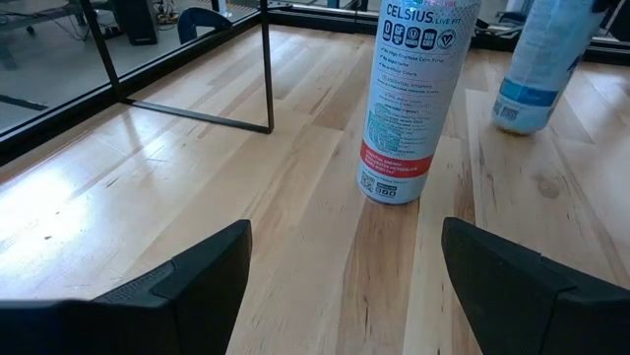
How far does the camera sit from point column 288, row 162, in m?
Point column 288, row 162 sits about 0.304 meters away.
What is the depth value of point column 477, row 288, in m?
Close to 0.085 meters.
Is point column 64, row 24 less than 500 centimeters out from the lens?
Yep
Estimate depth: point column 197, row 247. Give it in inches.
It's about 3.3 inches away.
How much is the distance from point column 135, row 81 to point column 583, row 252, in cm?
Roughly 50.0 centimeters.
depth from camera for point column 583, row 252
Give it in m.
The camera is 0.230 meters from point column 583, row 252.
